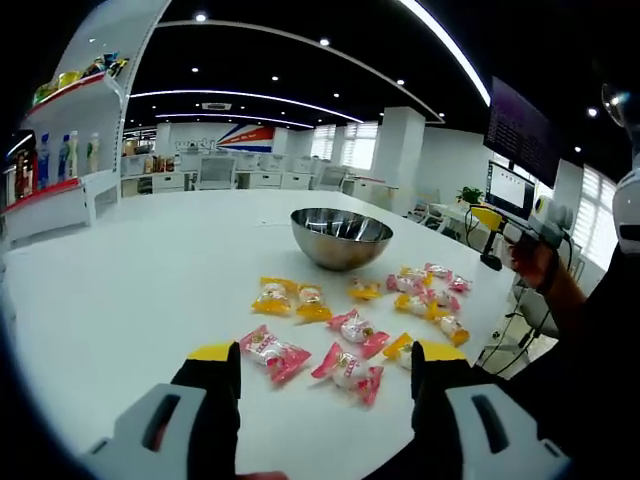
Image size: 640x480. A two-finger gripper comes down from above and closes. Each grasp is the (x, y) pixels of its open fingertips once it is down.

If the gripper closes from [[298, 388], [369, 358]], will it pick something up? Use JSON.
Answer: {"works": true}

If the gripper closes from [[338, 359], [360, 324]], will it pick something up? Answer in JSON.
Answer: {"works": false, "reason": "finger_hits_object"}

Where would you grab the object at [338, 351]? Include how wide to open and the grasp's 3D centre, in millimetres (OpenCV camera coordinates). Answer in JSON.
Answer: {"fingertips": [[332, 397], [361, 356]], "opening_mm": 65, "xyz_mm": [23, 136, 187]}

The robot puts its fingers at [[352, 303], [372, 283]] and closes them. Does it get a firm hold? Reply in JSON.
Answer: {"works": true}

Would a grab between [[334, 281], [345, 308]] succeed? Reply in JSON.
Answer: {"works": false, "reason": "misses"}

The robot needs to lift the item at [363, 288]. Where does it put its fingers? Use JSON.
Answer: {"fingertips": [[347, 287], [382, 297]]}

